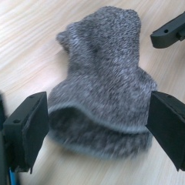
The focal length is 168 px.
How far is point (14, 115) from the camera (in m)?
0.074
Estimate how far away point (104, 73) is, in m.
0.146
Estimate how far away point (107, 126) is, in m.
0.128
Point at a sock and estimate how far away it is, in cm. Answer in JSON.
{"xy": [104, 81], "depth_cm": 14.2}
